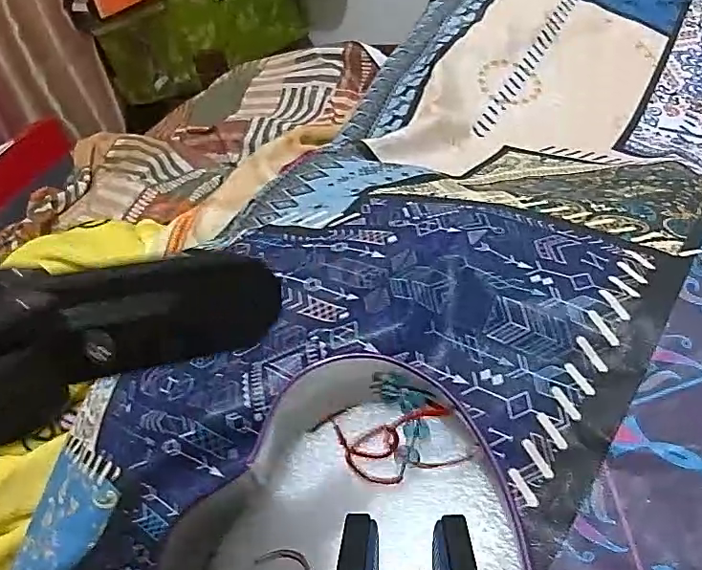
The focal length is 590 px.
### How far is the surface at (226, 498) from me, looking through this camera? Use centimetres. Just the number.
15.4

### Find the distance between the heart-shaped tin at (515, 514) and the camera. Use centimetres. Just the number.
13.3

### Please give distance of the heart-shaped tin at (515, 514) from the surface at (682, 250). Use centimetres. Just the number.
13.2

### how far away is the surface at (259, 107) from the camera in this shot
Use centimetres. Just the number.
96.3

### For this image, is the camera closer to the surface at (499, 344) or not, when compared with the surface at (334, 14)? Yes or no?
yes

